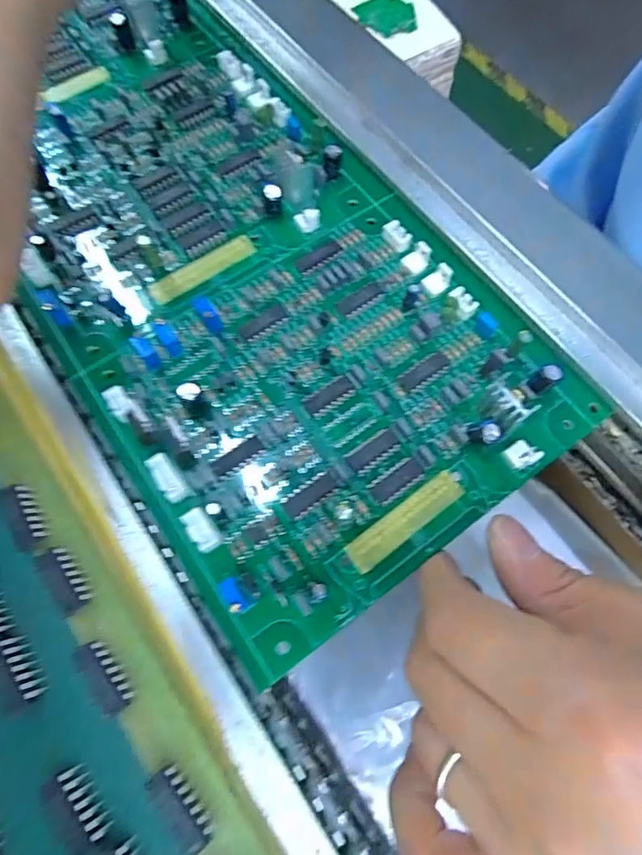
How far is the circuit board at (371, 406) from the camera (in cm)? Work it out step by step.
Opposite edges: (166, 533), (484, 280)
Physical size ≈ 14.2 cm
Apparent size = √((484 - 166)² + (533 - 280)²) = 406 px
Focal length ≈ 470 px
Depth = focal length × physical size / apparent size = 470 × 14.2 / 406 = 16.4 cm
